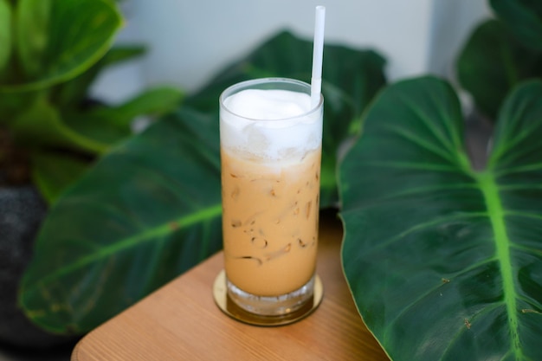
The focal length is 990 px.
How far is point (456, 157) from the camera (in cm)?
79.9
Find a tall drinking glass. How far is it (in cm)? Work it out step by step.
Pixel: (269, 201)
Endpoints: (269, 324), (271, 78)
Apparent span = sqrt((271 - 269)^2 + (324 - 78)^2) = 246 px
Real span ≈ 16.6 cm
Depth = focal length * real span / apparent span = 990 * 16.6 / 246 = 66.8 cm
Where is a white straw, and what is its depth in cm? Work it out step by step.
Pixel: (318, 55)
Endpoints: (313, 106), (320, 6)
Apparent span = sqrt((320 - 313)^2 + (106 - 6)^2) = 100 px
Real span ≈ 6.5 cm
Depth = focal length * real span / apparent span = 990 * 6.5 / 100 = 64.3 cm
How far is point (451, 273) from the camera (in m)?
0.656
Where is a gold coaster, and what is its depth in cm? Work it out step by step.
Pixel: (260, 319)
Endpoints: (215, 301), (317, 307)
Apparent span = sqrt((317 - 215)^2 + (307 - 301)^2) = 102 px
Real span ≈ 7.3 cm
Depth = focal length * real span / apparent span = 990 * 7.3 / 102 = 70.9 cm
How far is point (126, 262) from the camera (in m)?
0.824
